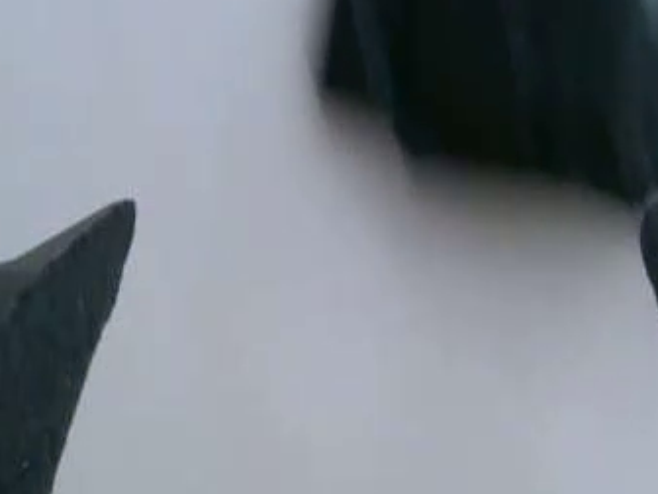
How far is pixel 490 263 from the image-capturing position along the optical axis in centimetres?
55.0

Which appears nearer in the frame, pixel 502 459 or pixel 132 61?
pixel 132 61

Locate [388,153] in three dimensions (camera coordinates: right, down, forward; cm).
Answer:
(5.0, -5.7, 51.8)

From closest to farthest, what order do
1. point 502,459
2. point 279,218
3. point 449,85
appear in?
1. point 449,85
2. point 279,218
3. point 502,459

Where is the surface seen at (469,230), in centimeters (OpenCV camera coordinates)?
(12.2, -1.0, 54.1)

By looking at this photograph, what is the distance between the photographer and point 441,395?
22.97 inches

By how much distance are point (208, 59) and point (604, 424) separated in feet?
1.450

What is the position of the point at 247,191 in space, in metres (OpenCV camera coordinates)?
(-0.065, -0.034, 0.521)

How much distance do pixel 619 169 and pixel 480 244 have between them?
126mm

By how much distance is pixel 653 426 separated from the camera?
60.4 centimetres

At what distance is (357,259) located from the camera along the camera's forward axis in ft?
1.779

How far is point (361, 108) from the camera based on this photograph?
47.9cm

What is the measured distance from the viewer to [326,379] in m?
0.572

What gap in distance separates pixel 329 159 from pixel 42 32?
0.763 feet

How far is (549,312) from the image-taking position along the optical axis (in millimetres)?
567

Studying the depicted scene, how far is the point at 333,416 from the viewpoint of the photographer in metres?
0.583

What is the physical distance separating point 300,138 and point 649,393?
0.377 m

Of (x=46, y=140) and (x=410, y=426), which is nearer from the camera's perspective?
(x=46, y=140)

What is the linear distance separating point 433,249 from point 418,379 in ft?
0.312

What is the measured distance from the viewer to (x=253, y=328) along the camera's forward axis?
0.554 metres

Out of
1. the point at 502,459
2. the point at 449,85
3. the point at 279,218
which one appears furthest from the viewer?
the point at 502,459

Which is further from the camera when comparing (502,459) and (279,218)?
(502,459)

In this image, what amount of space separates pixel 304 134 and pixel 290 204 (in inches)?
1.82
